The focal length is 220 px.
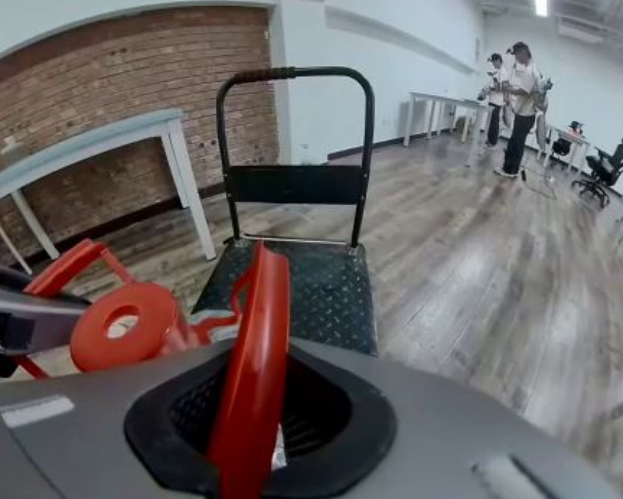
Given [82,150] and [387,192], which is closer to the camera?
[82,150]

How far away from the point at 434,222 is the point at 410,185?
1.816 ft

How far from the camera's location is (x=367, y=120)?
579mm

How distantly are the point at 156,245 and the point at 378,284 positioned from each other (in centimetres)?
123.9

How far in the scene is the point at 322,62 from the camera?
1348 millimetres

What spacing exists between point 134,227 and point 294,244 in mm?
1223

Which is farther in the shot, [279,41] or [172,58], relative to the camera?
[279,41]

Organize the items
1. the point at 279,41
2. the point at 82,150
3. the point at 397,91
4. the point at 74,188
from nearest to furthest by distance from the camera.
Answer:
1. the point at 82,150
2. the point at 74,188
3. the point at 279,41
4. the point at 397,91

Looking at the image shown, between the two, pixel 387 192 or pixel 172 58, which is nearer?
pixel 172 58

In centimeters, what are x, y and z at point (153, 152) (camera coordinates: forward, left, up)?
(109.4, 102.7, 64.7)

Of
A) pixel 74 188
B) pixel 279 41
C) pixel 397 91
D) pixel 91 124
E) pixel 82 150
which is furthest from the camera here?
pixel 397 91

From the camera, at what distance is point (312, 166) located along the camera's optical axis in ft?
2.16

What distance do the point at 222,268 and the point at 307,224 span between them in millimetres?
656

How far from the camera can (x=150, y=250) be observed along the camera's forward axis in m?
1.05

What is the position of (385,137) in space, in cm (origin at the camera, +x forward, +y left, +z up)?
(259.7, -100.9, 142.0)

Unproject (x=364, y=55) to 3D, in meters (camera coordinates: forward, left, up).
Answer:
(1.728, -0.629, 1.930)

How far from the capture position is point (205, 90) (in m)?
1.11

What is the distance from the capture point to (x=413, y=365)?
2.307ft

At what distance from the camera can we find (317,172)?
2.195 feet

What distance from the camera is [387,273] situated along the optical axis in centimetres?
102.5

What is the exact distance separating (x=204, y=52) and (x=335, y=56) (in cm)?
119.3

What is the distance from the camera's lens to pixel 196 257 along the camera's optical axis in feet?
3.42

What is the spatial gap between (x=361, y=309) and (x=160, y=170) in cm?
148.6
